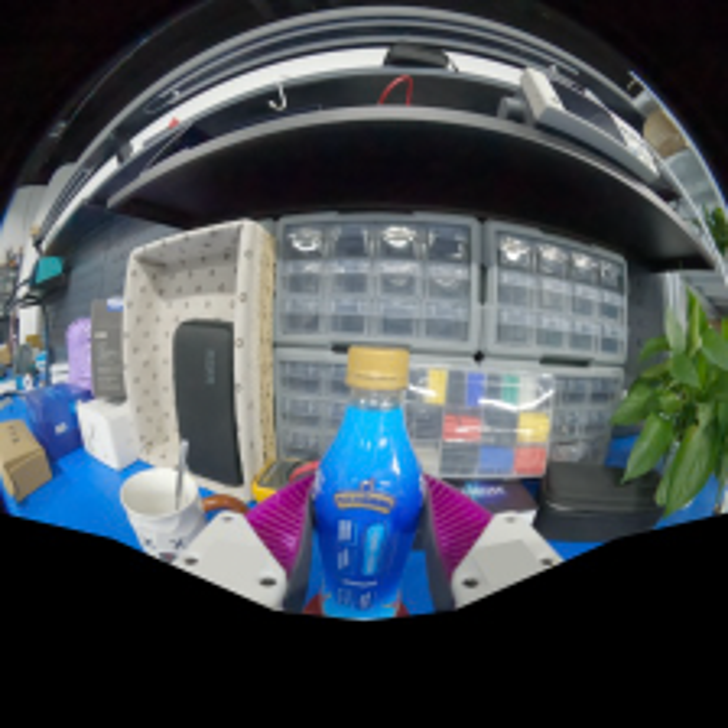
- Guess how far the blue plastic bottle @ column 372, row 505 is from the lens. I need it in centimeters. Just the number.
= 11.0
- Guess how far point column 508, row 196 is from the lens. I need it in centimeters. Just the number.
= 33.8
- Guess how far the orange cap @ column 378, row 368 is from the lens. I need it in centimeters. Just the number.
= 12.7
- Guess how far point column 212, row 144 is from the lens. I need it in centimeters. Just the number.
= 21.5
